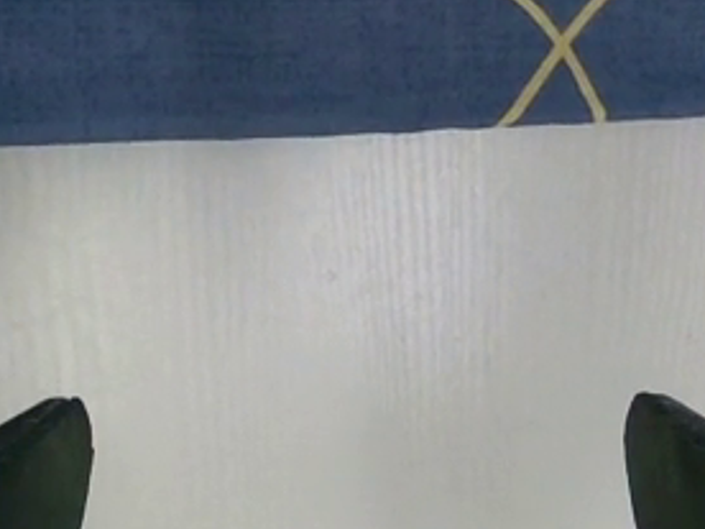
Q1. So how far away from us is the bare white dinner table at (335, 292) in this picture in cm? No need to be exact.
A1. 32 cm

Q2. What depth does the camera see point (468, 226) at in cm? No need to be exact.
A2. 33 cm

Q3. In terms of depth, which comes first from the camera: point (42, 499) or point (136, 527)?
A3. point (42, 499)

